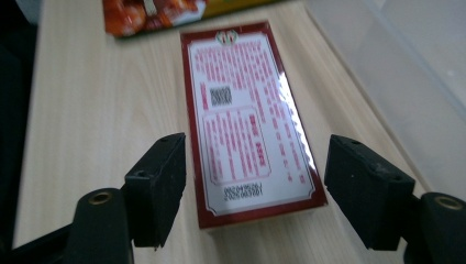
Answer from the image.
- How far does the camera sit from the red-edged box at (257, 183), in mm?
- It's about 110 mm away.
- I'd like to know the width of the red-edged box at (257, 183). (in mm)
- 55 mm wide.
